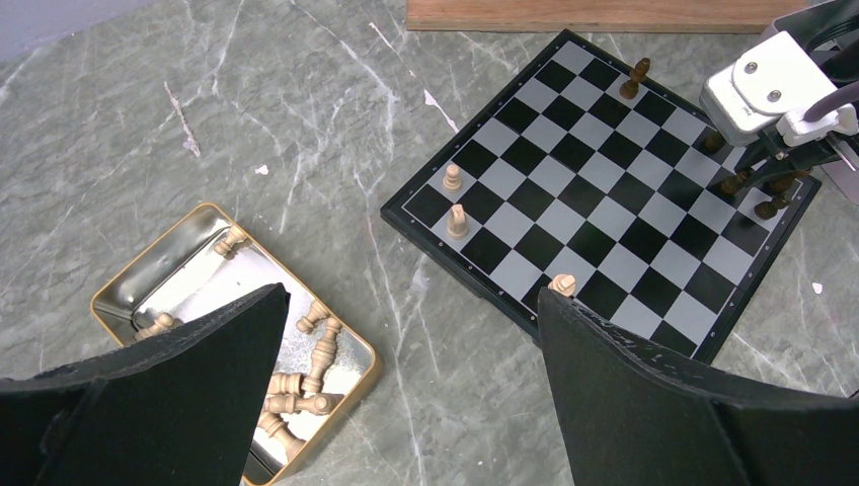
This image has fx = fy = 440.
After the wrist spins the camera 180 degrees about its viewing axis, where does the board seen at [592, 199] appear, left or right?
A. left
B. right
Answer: A
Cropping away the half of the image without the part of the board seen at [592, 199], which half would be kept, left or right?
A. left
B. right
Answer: B
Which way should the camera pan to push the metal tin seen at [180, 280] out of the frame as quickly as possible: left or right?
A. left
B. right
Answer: B
